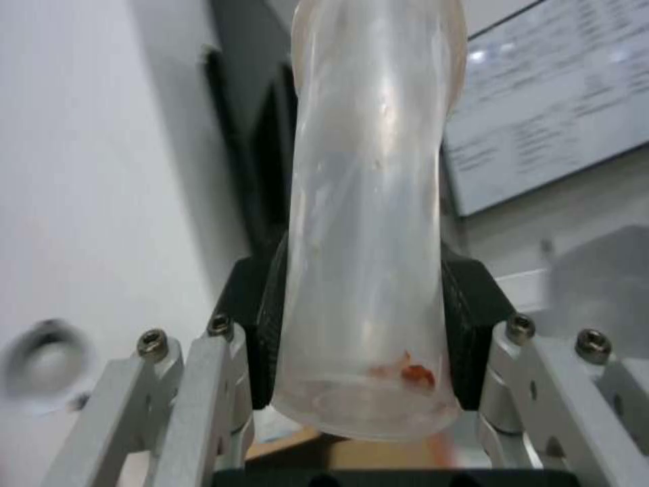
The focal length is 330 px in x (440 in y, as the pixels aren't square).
the point at x=568, y=113 depth estimate: 214 centimeters.
the point at x=71, y=258 depth estimate: 85 centimeters.
the point at x=30, y=162 depth estimate: 84 centimeters.
the point at x=572, y=124 depth estimate: 214 centimeters.
